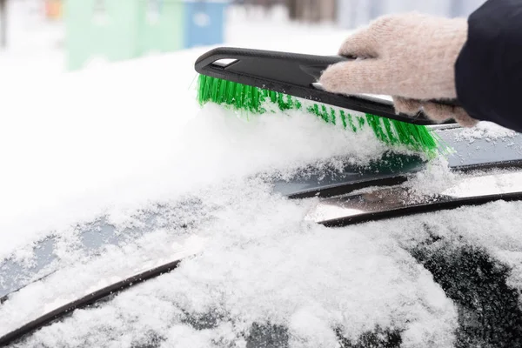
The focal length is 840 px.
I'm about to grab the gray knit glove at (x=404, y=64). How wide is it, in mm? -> Around 91 millimetres
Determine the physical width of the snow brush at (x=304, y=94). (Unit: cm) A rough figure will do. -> Around 5 centimetres
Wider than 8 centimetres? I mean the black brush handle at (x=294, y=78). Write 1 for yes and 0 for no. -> 0
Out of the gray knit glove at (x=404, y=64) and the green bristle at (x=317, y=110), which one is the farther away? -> The green bristle
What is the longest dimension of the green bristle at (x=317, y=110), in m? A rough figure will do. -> Around 0.27 metres
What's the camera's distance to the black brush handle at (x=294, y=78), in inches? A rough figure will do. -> Around 33 inches
